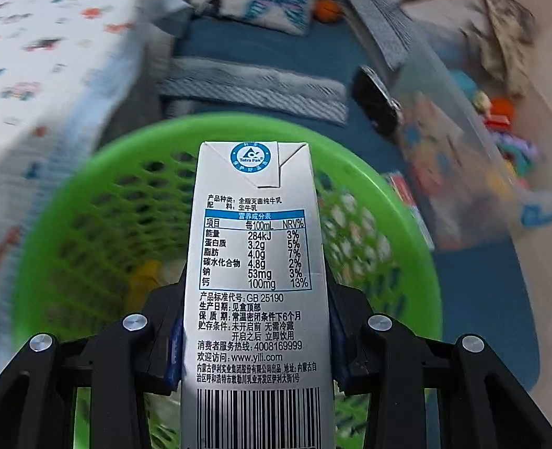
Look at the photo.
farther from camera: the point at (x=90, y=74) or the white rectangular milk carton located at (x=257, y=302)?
the point at (x=90, y=74)
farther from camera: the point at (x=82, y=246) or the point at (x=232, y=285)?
the point at (x=82, y=246)
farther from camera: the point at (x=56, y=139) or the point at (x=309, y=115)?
the point at (x=309, y=115)
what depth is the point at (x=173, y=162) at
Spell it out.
twenty-three centimetres
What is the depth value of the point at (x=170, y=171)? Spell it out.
twenty-four centimetres
